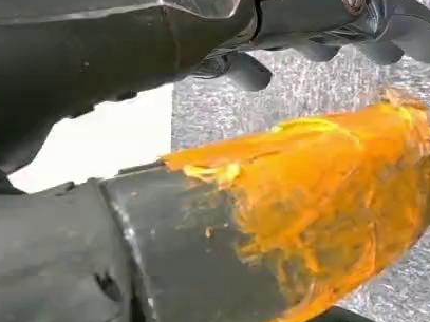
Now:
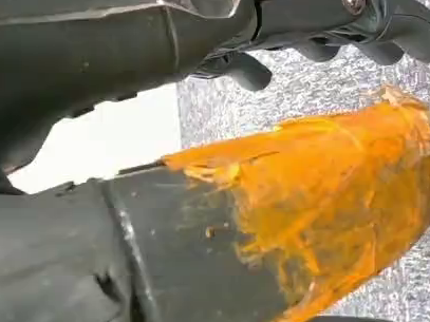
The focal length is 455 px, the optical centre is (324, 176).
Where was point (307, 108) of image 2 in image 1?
hidden
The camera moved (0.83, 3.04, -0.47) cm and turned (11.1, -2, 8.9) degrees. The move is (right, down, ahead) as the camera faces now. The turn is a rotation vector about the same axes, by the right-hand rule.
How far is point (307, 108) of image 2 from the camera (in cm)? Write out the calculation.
Same point in image 1: hidden, so can't triangulate
Estimated depth: about 86.5 cm
